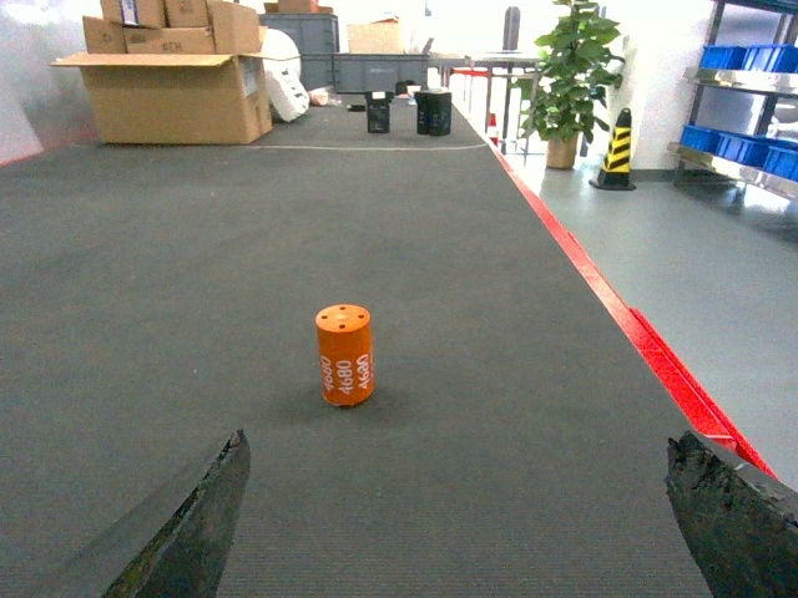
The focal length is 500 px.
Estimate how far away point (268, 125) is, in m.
1.681
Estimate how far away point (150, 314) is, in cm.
57.4
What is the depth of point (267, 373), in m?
0.468
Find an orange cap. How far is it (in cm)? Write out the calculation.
Pixel: (344, 354)
Edge pixels: (342, 304), (347, 406)
Span in the image = sqrt((347 - 342)**2 + (406 - 304)**2) = 102 px
Real span ~ 8.6 cm
Distance from the camera = focal length * real span / span in the image = 500 * 8.6 / 102 = 42.2 cm
